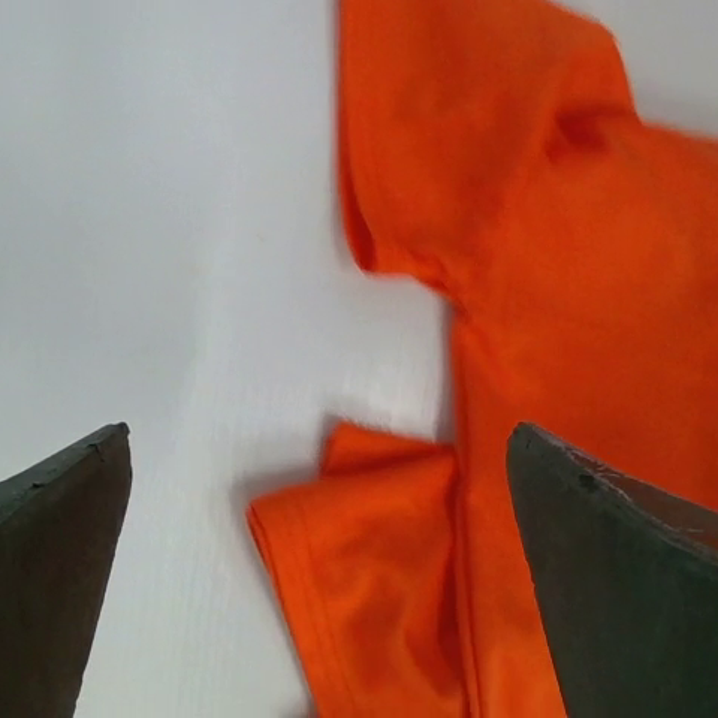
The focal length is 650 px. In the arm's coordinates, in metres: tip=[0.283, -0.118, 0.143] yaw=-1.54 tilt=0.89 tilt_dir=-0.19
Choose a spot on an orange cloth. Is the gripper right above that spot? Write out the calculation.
Orange cloth: at (678, 329)
Where the gripper would land: (238, 400)
Offset right in the image ≈ 0.209 m
Offset up in the image ≈ 0.031 m
Image right, in the arm's axes = (cos(yaw), sin(yaw)) = (cos(-1.54), sin(-1.54)) = (0.031, -1.000)
Image up, in the arm's axes = (-sin(yaw), cos(yaw)) = (1.000, 0.031)
Move = offset right * image right + offset up * image up = 0.209 * (0.031, -1.000) + 0.031 * (1.000, 0.031) = (0.037, -0.208) m
Target = tip + move = (0.283, -0.118) + (0.037, -0.208) = (0.320, -0.326) m
Length of the move = sqrt(0.037^2 + (-0.208)^2) = 0.211 m
Lined up (within 0.02 m)? 0.211 >= 0.02, so no
